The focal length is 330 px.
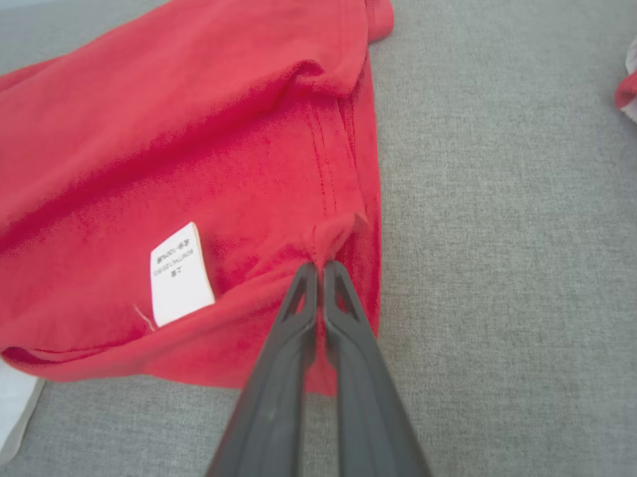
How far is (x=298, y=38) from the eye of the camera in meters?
0.185

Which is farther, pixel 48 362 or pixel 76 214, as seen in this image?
pixel 76 214

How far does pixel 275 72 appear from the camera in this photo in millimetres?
159

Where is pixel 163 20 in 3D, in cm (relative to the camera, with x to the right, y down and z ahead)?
(-8.3, -11.8, 18.2)

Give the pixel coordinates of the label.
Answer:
[179, 272]

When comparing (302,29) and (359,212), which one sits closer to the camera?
(359,212)

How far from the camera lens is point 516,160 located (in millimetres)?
156

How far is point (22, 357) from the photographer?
0.129 m

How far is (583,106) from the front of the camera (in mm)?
167

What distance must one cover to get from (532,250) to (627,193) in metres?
0.059

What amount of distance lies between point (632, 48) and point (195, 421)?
29.6 cm

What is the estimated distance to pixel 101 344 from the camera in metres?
0.131

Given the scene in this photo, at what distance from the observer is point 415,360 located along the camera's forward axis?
0.407 ft

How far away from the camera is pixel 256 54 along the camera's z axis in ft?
0.559

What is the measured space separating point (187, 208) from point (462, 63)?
0.564ft

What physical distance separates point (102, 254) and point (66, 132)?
0.057 m

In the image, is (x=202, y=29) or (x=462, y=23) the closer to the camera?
(x=202, y=29)

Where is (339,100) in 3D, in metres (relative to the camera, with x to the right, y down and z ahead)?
(0.011, -0.073, 0.176)
